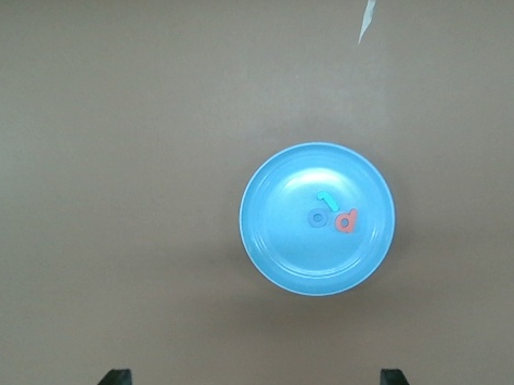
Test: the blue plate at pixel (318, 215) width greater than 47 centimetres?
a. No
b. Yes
a. No
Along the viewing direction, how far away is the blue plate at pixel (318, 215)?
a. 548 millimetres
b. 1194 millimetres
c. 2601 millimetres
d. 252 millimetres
a. 548 millimetres
